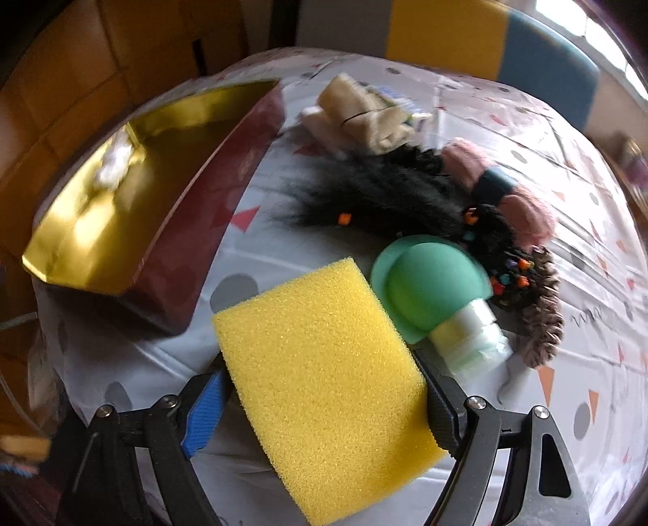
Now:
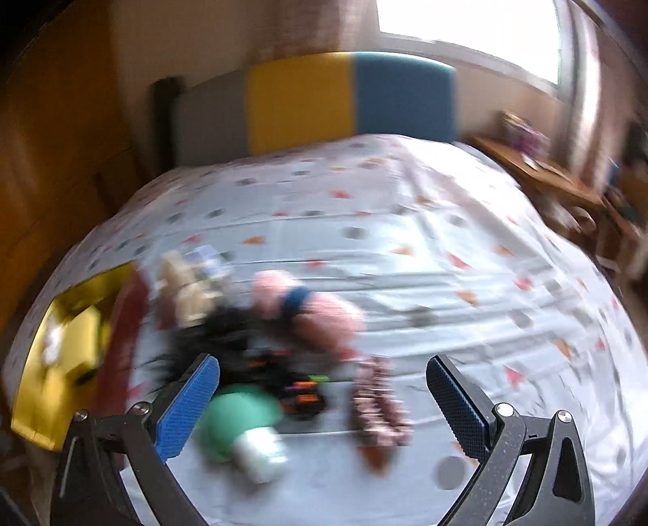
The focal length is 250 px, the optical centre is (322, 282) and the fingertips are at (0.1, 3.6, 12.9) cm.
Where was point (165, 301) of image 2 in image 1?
[317, 127]
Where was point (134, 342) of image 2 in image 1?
[254, 162]
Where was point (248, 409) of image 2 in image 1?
[468, 269]
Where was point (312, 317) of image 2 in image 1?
[527, 203]
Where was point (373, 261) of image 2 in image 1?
[538, 187]
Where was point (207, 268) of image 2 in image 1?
[397, 103]
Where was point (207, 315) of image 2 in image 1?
[393, 150]
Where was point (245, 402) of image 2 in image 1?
[464, 261]
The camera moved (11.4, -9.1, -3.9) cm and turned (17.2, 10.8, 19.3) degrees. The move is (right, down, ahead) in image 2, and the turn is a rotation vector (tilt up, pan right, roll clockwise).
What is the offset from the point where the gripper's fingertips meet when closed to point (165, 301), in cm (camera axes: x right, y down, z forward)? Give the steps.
In image 1: (317, 127)
Lens distortion: too large to triangulate
Depth by eye ≈ 26.8 cm
Right of the camera ≈ -19.6 cm
Down from the camera ≈ 2.3 cm
From the fingertips = (right, down, depth) − fingertips = (-19.6, 2.3, 26.8) − (0.1, 3.6, 12.9) = (-19.7, -1.3, 13.9) cm
Would the fingertips close on that exact spot? no
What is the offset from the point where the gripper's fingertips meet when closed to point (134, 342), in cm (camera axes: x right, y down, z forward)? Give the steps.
In image 1: (254, 162)
Lens distortion: too large to triangulate
Depth by eye ≈ 23.7 cm
Right of the camera ≈ -23.2 cm
Down from the camera ≈ 7.4 cm
From the fingertips = (right, down, depth) − fingertips = (-23.2, 7.4, 23.7) − (0.1, 3.6, 12.9) = (-23.3, 3.8, 10.8) cm
Would the fingertips close on that exact spot? no
